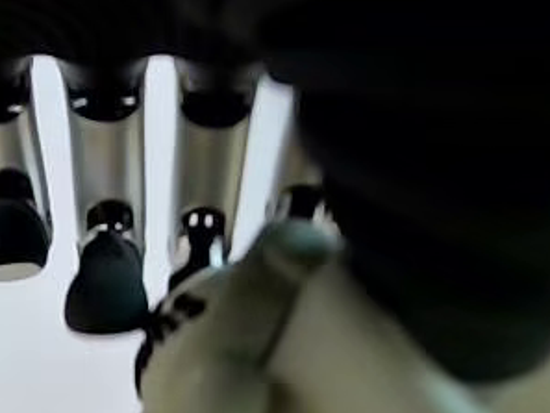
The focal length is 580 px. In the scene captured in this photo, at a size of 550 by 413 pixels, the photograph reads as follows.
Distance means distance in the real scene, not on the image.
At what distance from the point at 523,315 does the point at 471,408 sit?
0.058ft

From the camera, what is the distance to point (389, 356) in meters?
0.071

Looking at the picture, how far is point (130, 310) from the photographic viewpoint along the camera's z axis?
9.8 centimetres

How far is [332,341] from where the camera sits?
7.4 cm

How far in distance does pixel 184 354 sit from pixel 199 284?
0.015 m

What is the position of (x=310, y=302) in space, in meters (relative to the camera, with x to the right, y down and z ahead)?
(0.005, 0.013, 0.078)

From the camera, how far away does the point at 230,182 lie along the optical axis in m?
0.126

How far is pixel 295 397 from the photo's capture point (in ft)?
0.243

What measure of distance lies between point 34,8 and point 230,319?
1.84 inches

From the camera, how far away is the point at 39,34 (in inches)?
3.11

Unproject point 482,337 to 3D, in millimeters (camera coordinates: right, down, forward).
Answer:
(24, 16, 70)

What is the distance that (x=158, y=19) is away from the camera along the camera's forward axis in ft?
0.261

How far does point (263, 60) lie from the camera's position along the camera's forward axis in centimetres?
7.1

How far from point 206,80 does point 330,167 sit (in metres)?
0.042

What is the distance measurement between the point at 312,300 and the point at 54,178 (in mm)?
213

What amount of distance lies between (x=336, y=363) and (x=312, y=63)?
3.5 centimetres

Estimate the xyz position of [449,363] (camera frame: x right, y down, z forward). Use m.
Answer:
(0.022, 0.020, 0.074)

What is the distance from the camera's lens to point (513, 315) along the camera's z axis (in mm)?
66
